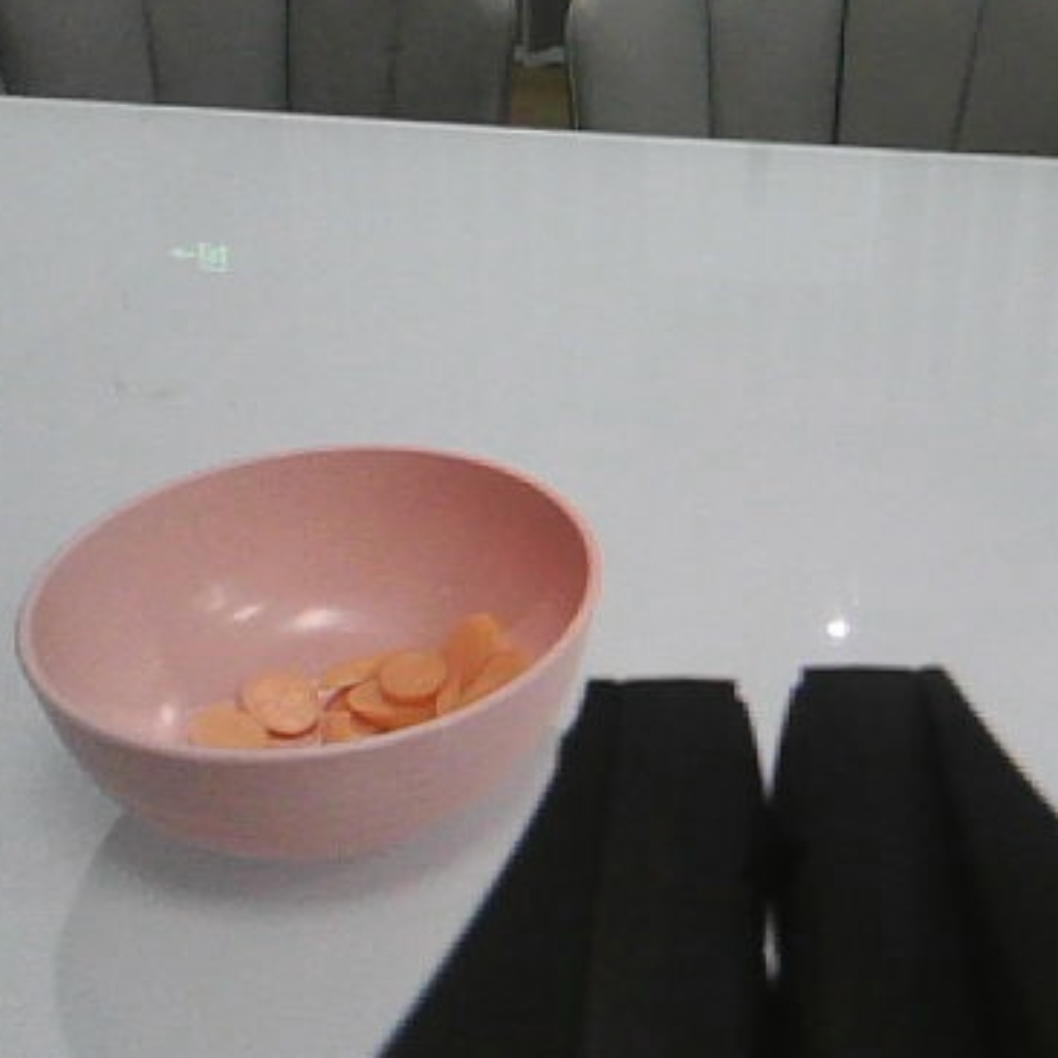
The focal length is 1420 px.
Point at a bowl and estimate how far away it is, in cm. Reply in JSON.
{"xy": [316, 556], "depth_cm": 41.1}
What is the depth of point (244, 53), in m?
1.392
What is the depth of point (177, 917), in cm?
32.9
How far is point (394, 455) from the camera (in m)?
0.414
